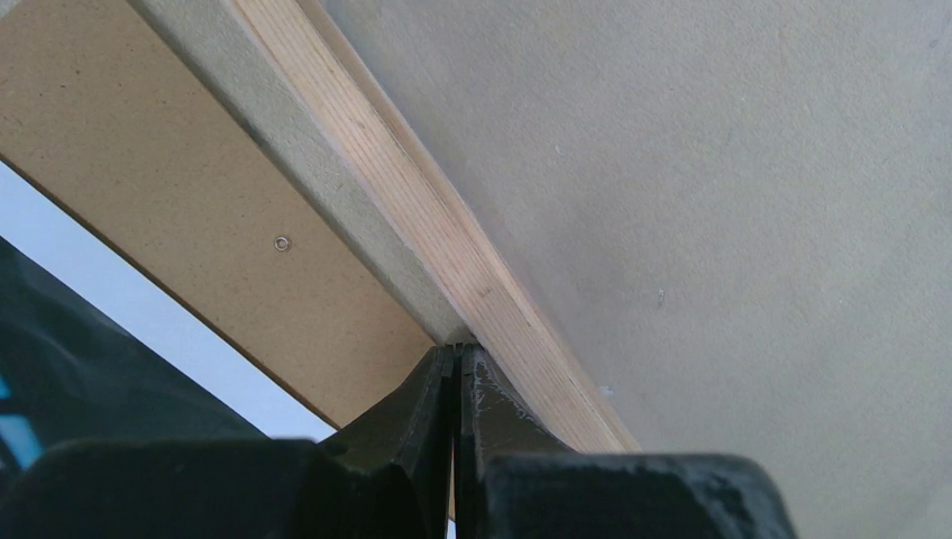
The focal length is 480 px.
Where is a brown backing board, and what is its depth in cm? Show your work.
Pixel: (127, 143)
Edges: (135, 263), (256, 147)
Size in pixels = sqrt((256 - 135)^2 + (263 - 147)^2) = 168 px
True size ≈ 4.9 cm
Distance = focal length * true size / size in pixels = 480 * 4.9 / 168 = 14.0 cm
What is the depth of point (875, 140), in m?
0.155
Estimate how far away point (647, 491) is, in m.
0.032
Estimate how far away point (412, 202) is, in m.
0.131
